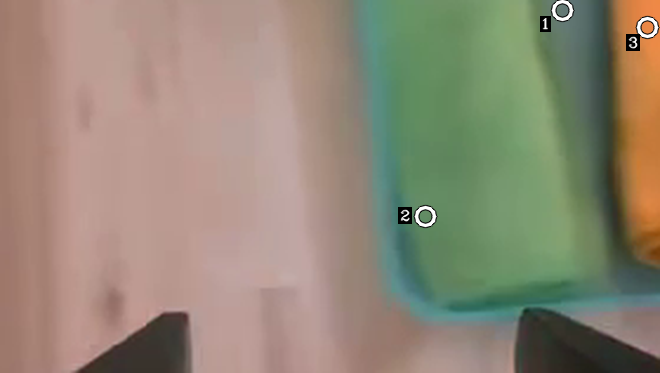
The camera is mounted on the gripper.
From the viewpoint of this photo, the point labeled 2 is 25.1 cm away.
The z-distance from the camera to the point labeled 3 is 28.1 cm.
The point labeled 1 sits 31.5 cm from the camera.
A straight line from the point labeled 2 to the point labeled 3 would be 11.0 cm long.
